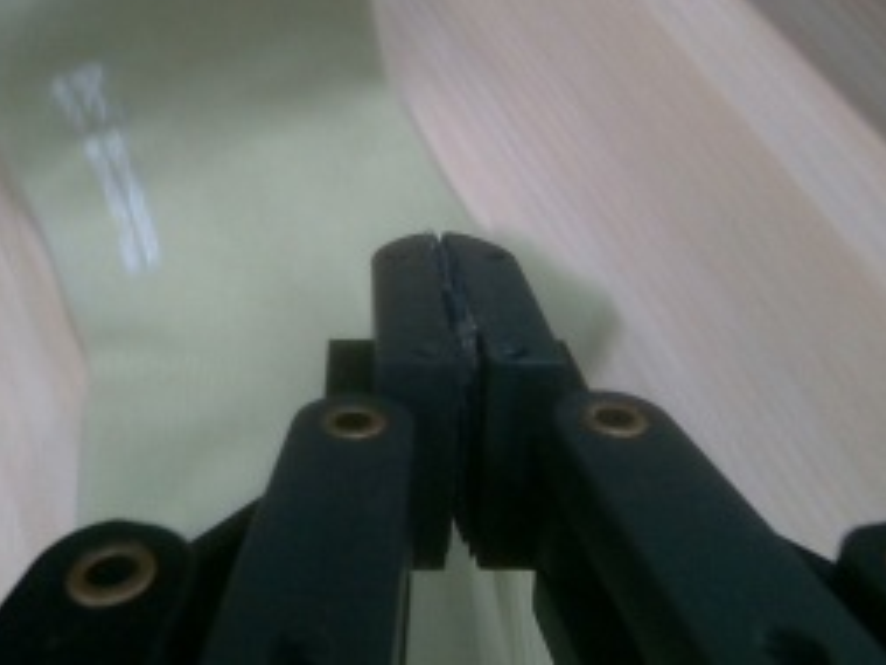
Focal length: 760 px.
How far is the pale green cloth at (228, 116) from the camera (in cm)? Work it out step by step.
Physical span ≈ 8.1 cm
Opposite edges: (23, 186), (381, 65)
Apparent span = √((381 − 23)² + (186 − 65)²) = 378 px
Distance from the camera = focal length × physical span ÷ apparent span = 760 × 8.1 ÷ 378 = 16.3 cm
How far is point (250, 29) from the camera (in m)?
0.17
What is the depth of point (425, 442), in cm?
6.7
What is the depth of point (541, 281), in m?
0.15
